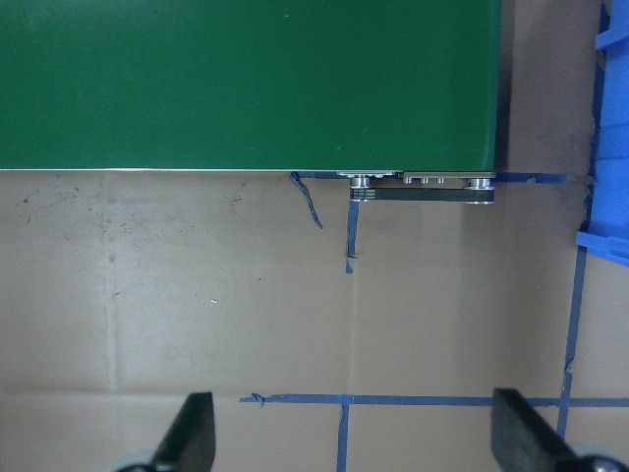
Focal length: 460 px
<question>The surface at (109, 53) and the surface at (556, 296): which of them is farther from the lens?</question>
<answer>surface at (556, 296)</answer>
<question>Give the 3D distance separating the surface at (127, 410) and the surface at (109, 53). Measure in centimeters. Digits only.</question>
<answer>35.7</answer>
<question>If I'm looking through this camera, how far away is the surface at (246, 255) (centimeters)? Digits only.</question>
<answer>46.7</answer>
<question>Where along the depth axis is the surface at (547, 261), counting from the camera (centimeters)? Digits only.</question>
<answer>47.1</answer>
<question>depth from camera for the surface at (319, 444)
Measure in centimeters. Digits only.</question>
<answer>49.6</answer>
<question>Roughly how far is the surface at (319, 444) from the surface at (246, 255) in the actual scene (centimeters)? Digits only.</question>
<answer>22.2</answer>
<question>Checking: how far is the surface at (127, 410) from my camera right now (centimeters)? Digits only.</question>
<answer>48.8</answer>
